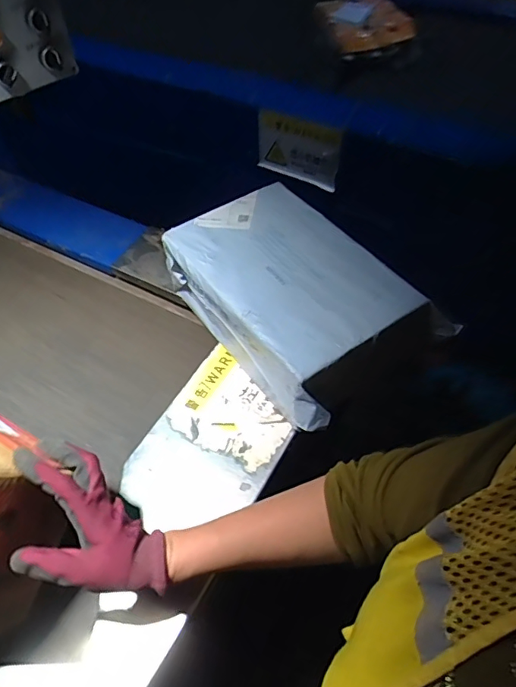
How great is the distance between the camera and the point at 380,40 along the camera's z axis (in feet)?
4.006

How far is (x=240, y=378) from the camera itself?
646 mm

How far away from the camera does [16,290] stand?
2.600 feet

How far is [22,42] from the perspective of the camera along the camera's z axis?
2.162 feet

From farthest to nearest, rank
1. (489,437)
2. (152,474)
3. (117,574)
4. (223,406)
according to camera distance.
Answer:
(223,406) > (152,474) > (117,574) > (489,437)

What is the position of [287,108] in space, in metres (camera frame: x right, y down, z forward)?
(0.064, -0.503, 1.059)

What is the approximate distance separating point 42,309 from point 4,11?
1.291 feet

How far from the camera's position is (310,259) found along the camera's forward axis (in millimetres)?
608

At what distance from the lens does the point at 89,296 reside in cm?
78.5

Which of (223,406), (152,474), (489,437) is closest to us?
(489,437)

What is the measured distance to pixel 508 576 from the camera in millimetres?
249

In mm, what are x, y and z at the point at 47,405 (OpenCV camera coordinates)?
(-283, 83, 666)

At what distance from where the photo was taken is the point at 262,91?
1.053 m

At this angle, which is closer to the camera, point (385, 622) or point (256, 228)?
point (385, 622)

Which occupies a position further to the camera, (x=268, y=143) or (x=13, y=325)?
(x=268, y=143)

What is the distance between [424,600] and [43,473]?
1.003 feet

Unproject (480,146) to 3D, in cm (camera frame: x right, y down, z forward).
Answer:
(42.2, -37.3, 93.9)

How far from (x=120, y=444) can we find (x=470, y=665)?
0.469 m

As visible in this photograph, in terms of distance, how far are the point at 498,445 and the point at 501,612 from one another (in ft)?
0.302

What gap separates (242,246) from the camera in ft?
2.077

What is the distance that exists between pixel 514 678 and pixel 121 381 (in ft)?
1.844

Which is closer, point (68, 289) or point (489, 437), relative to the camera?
point (489, 437)

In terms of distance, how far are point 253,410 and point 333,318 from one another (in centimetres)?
15.6
